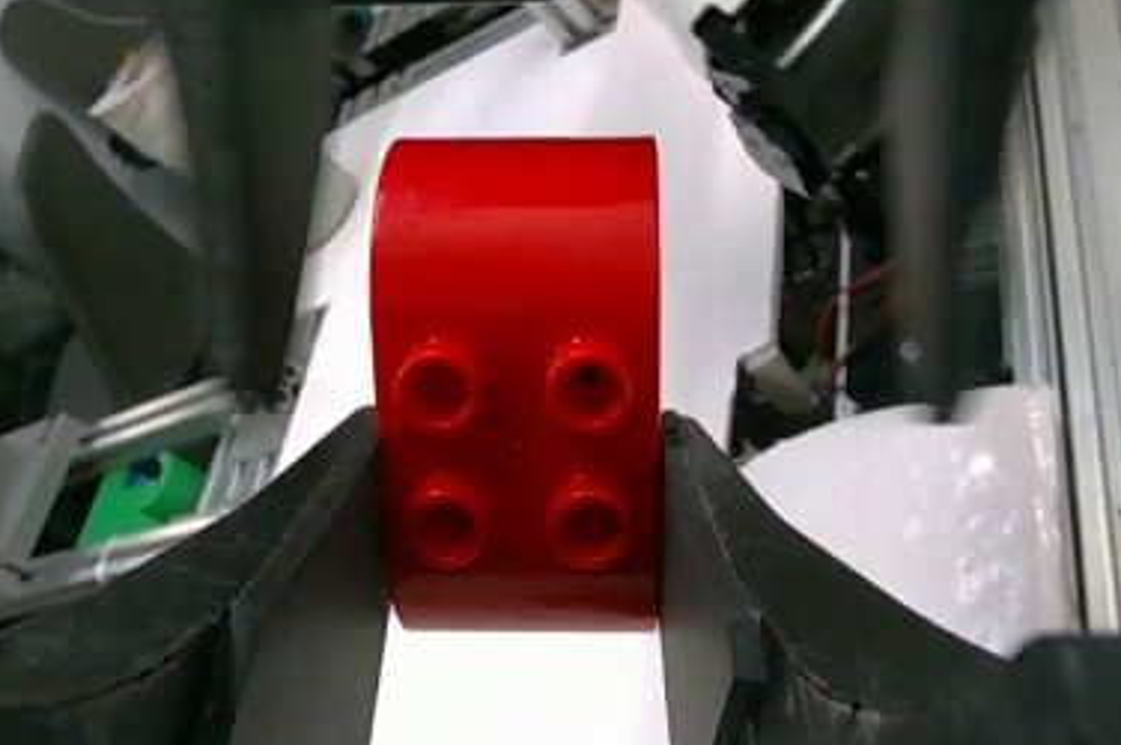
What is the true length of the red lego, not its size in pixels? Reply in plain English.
2.2 inches or so.
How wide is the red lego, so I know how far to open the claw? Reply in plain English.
Around 1.2 inches, I'd say.
